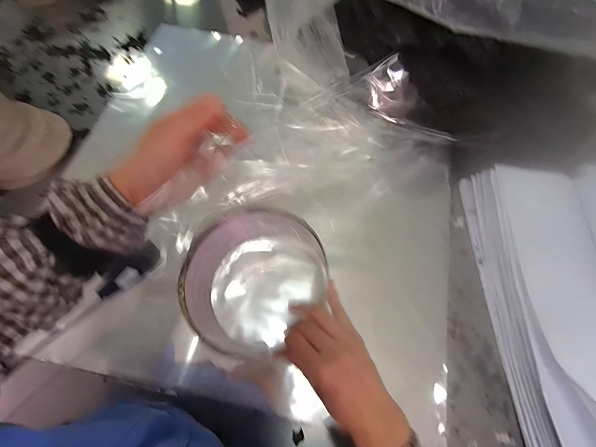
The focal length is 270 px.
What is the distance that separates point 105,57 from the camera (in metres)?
0.609

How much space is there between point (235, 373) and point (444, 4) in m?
0.643

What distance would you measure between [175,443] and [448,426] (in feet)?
1.188

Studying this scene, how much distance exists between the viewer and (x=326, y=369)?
249mm

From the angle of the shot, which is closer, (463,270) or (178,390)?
(178,390)

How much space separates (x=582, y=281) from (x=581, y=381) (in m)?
0.161

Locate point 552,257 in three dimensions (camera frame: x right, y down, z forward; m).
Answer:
(0.476, 0.064, 0.497)

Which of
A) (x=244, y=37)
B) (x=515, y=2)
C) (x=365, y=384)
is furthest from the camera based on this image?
(x=244, y=37)

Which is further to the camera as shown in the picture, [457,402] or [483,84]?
[483,84]

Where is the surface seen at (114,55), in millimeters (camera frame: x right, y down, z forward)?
(-425, -389, 615)

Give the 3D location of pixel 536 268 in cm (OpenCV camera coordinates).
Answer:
(45.6, 8.6, 51.0)

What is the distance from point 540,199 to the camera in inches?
20.56

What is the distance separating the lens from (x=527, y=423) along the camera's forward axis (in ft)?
1.222

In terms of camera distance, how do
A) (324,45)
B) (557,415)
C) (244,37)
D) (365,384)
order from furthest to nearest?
(244,37)
(324,45)
(557,415)
(365,384)

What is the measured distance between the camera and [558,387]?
362mm

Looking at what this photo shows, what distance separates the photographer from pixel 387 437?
25.3 cm

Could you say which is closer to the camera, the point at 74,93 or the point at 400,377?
the point at 400,377

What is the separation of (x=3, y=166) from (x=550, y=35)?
3.044ft

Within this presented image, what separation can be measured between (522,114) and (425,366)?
0.530 m

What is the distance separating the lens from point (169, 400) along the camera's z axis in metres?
0.366

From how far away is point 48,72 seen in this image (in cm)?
59.6

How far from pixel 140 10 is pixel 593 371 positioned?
3.976ft

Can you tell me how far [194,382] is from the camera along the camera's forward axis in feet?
1.233
